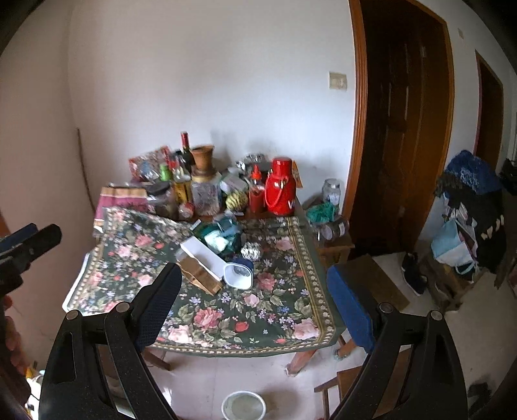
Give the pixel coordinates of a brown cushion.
Not in frame.
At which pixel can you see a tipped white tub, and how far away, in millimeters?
x=239, y=275, 447mm
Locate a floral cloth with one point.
x=258, y=323
